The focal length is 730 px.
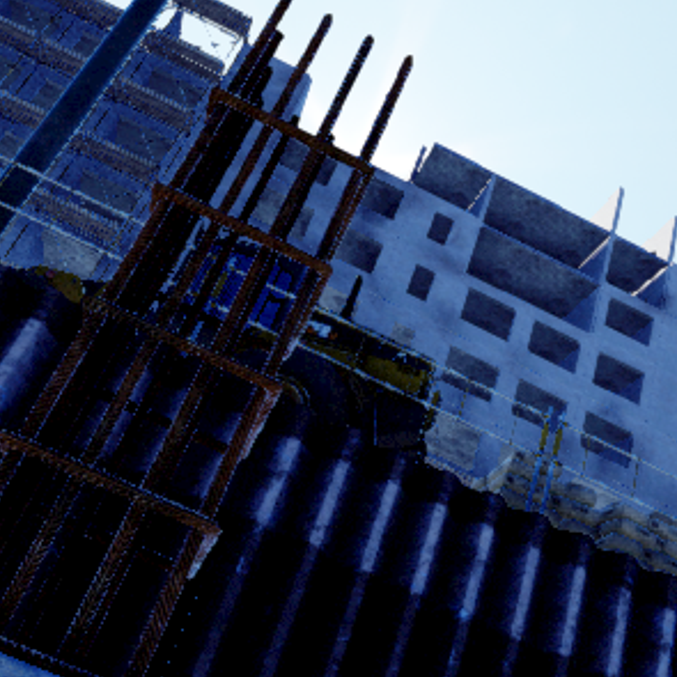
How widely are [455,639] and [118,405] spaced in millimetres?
5299

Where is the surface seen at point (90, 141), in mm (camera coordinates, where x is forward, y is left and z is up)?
(35886, 11754, 8956)

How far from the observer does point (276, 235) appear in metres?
2.09

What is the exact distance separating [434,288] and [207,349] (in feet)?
126

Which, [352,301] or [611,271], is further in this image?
[611,271]

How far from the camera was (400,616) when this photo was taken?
240 inches

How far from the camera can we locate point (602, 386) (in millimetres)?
44081

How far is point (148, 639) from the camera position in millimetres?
1463

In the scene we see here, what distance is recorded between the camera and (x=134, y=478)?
6.06 meters

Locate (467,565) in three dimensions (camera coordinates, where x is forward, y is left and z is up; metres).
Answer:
(6.55, -1.17, -2.11)

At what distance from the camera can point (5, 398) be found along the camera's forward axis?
19.9 ft

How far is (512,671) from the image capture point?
6.14m

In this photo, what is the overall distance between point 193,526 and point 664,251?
166ft

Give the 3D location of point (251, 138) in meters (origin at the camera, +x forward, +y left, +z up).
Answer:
(40.77, 4.74, 10.18)

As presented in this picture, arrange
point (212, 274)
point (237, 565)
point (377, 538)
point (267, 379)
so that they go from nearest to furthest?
1. point (267, 379)
2. point (212, 274)
3. point (237, 565)
4. point (377, 538)

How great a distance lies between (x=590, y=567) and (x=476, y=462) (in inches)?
1131

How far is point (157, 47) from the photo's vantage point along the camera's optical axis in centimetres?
4094

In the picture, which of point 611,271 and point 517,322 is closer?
point 517,322

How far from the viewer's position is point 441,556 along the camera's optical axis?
6.60 metres

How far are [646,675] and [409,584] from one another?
2.46 meters

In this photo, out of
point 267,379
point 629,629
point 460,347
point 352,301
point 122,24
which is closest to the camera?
point 267,379

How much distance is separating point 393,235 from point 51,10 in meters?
21.4

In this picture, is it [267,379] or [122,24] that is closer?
[267,379]
